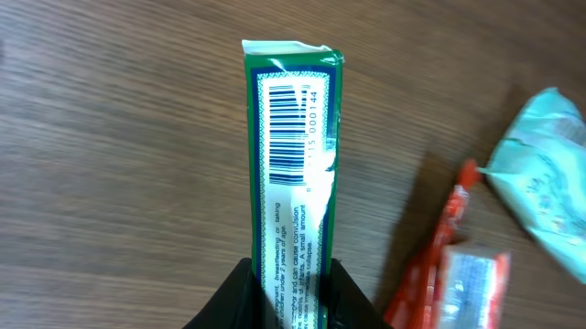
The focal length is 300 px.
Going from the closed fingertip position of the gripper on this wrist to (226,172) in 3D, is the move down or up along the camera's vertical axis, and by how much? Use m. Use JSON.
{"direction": "up", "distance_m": 0.030}

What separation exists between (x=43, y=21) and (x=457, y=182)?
0.246 metres

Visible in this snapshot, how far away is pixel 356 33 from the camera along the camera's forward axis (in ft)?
0.576

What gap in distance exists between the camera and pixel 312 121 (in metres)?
0.070

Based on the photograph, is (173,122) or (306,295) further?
(173,122)

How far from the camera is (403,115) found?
18.6 cm

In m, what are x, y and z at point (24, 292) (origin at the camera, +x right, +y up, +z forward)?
(-0.119, -0.058, 0.132)

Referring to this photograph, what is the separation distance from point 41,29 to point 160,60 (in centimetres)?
5.0

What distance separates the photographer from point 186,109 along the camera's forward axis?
150mm

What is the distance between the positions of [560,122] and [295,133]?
8.35 inches

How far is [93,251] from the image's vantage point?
0.139 meters

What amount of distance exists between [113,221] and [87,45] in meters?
0.083

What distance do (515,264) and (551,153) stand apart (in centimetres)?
8.9

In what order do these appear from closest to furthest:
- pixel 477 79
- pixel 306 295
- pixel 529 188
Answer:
pixel 306 295
pixel 529 188
pixel 477 79

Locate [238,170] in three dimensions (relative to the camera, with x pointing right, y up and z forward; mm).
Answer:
(-27, -4, 158)

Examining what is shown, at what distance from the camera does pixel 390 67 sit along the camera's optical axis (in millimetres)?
183

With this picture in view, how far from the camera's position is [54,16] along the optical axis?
132mm

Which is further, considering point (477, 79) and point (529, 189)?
point (477, 79)

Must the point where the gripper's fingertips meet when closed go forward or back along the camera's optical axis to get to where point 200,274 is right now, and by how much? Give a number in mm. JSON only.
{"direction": "forward", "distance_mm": 59}

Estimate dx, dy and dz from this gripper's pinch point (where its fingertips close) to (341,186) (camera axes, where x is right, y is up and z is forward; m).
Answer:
(0.031, 0.021, 0.081)

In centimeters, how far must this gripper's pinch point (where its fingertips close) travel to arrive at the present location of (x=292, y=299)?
1.5

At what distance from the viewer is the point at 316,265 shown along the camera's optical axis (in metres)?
0.078

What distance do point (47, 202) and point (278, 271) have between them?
0.397 ft

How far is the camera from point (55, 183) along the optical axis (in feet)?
0.439

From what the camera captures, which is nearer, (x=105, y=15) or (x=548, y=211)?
(x=105, y=15)

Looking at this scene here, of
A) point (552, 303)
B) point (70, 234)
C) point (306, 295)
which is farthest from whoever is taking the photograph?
point (552, 303)

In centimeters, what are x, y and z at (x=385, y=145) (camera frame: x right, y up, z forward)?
(5.9, 1.1, 18.3)
